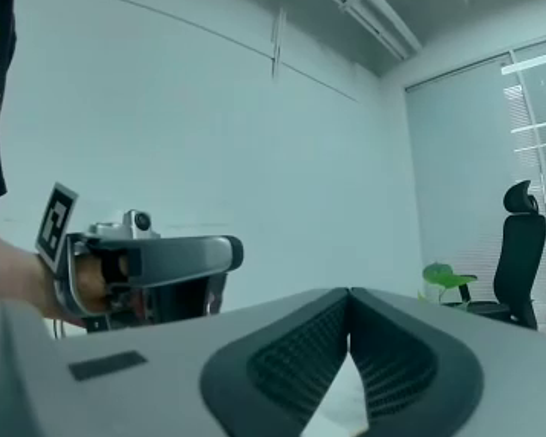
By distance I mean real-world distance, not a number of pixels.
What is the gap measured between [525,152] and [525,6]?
55.29 inches

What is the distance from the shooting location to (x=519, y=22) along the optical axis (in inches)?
28.10

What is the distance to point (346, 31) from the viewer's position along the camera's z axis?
5.864 feet

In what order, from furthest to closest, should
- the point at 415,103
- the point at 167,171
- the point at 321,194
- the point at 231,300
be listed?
the point at 415,103, the point at 321,194, the point at 231,300, the point at 167,171

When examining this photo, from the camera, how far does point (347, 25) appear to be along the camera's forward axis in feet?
5.939

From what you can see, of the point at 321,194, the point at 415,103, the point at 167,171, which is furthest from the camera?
the point at 415,103

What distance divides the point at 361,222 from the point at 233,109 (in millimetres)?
1232

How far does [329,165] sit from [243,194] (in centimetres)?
67.9

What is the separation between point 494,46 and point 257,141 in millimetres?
2140

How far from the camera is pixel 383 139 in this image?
1.956 m

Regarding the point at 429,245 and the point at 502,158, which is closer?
the point at 502,158

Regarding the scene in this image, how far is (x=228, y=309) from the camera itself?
1.196 meters

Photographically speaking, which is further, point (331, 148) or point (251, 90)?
point (331, 148)

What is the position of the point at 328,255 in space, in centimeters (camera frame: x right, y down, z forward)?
(35.7, 25.9, 153.5)

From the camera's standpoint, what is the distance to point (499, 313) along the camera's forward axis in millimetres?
638

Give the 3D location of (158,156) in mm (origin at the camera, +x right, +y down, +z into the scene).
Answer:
(-545, -265, 1070)

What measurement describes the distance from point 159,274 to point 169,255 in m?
0.015

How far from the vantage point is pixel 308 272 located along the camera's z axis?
4.754 ft

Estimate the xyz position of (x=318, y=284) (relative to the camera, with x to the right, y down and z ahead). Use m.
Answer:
(0.278, 0.437, 1.482)

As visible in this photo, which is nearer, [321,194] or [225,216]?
[225,216]

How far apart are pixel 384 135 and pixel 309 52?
1077mm

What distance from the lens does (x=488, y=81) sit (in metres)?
1.093

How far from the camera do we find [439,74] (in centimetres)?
144.0
